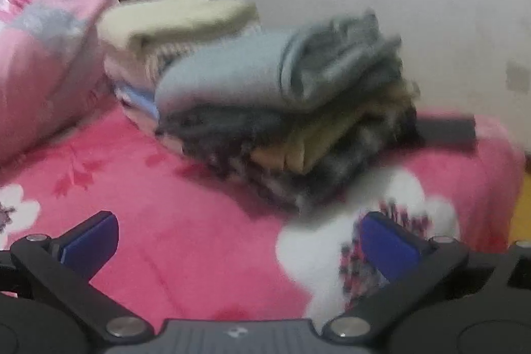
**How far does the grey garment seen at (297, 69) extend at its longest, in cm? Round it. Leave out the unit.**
30

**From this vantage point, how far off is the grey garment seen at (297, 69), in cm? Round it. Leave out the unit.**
34

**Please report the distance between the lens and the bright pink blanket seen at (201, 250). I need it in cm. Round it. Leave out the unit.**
39

